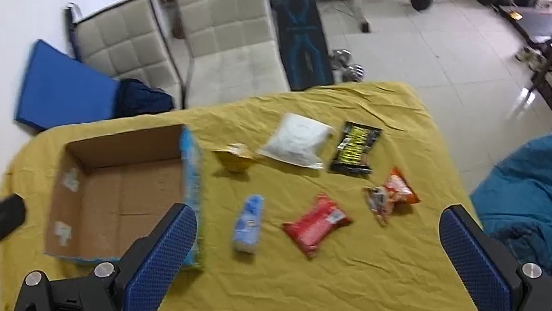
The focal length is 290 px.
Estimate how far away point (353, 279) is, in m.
0.454
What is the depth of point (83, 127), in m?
0.640
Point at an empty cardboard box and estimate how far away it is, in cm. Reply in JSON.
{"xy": [124, 199], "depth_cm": 52.4}
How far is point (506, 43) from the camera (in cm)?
204.7
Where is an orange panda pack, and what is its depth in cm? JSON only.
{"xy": [391, 193], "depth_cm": 50.3}
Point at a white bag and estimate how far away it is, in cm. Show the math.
Position in the image: (298, 144)
Edge pixels: (289, 164), (303, 116)
Size in pixels = √((303 - 289)² + (164 - 116)²) = 50 px
True size ≈ 10.3 cm
Depth = focal length × true size / size in pixels = 290 × 10.3 / 50 = 59.7 cm
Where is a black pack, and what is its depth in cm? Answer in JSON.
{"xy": [354, 147], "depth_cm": 59.9}
